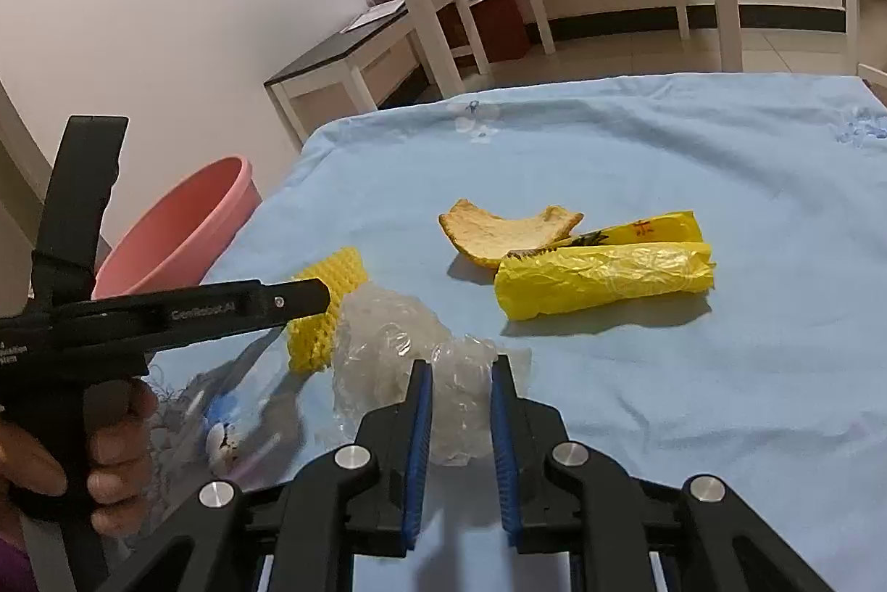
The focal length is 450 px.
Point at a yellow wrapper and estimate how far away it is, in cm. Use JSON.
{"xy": [564, 280], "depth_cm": 17.8}
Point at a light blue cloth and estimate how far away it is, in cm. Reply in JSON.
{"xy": [825, 381], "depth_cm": 11.9}
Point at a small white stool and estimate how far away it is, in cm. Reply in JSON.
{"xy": [338, 60], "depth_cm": 101.2}
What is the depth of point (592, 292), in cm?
17.4
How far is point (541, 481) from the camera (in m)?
0.072
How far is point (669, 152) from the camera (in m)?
0.244
